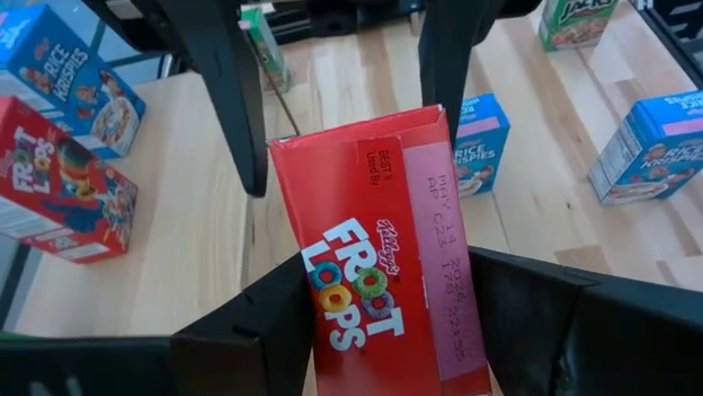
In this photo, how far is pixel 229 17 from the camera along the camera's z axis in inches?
4.87

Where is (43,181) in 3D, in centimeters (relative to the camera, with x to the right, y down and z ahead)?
(-21.1, -1.2, 24.8)

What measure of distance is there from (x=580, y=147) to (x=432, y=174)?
44.2cm

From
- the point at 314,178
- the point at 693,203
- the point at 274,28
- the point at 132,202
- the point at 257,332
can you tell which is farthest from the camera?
the point at 274,28

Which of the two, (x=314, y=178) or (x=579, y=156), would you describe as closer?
(x=314, y=178)

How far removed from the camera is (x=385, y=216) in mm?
83

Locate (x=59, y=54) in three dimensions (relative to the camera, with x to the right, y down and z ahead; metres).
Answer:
(-0.243, -0.119, 0.302)

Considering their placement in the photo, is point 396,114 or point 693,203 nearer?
point 396,114

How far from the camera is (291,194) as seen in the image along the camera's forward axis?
0.09 metres

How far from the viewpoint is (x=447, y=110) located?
0.399ft

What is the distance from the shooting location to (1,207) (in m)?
0.23

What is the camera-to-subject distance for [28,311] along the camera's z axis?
0.973 ft

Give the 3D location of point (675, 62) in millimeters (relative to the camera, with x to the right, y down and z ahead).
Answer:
(421, -176, 469)

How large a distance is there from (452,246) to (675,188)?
0.42 meters

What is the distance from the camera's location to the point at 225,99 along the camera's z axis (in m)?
0.12

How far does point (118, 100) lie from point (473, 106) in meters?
0.35

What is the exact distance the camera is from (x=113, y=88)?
356 mm

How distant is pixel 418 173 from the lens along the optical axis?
83 millimetres

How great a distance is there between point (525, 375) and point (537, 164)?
417 millimetres

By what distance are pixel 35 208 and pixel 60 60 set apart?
0.14 meters

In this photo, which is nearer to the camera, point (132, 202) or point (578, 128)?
point (132, 202)

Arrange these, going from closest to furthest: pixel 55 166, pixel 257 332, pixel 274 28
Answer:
pixel 257 332, pixel 55 166, pixel 274 28

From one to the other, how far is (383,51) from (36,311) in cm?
54.1
